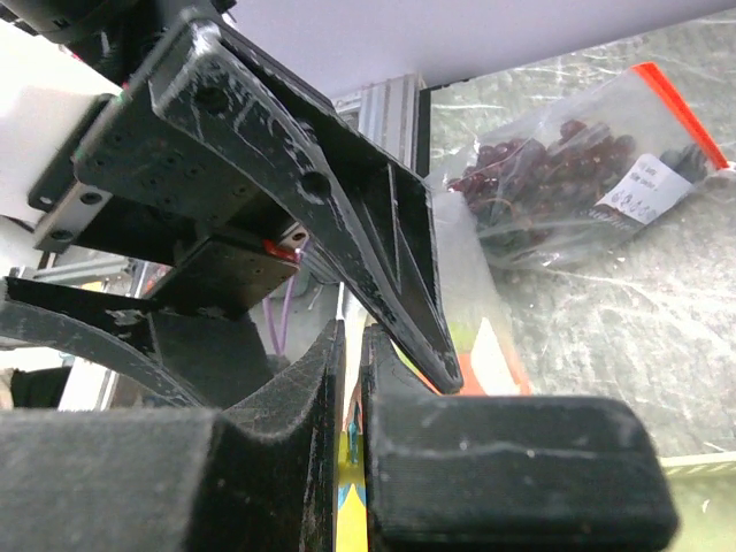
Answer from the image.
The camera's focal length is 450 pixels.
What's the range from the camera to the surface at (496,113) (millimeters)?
Looks like 611 mm.
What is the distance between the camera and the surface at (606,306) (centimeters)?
It's about 45.4 cm away.
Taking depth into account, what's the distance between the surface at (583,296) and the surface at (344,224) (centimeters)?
~40.5 cm
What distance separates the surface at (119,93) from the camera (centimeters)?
It's 12.7 cm away.
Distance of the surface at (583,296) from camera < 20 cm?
no
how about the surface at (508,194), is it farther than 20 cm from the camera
yes
